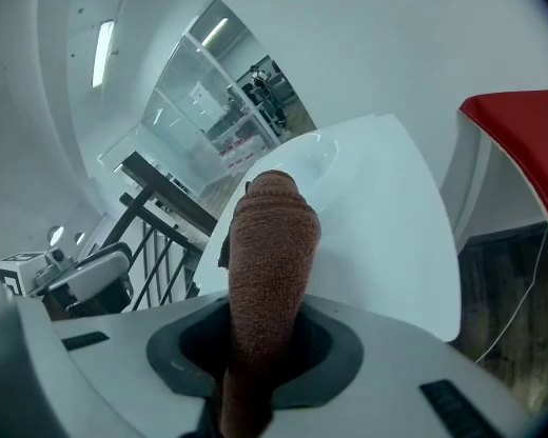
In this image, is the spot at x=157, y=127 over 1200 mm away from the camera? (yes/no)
yes
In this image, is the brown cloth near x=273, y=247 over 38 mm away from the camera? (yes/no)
yes
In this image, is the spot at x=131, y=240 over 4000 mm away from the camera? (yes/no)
no
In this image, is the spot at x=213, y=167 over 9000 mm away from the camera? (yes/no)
no
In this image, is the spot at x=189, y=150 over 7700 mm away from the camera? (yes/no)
no
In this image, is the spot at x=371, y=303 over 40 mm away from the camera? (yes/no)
yes
